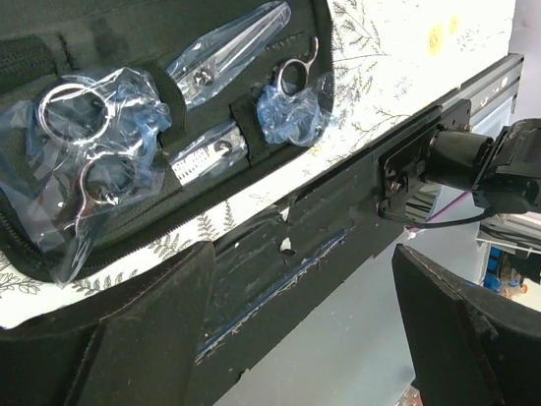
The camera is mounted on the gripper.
Prompt: I need the distance from the fingertips to the black pouch @ [71, 19]. Give it in m.
Response: 0.133 meters

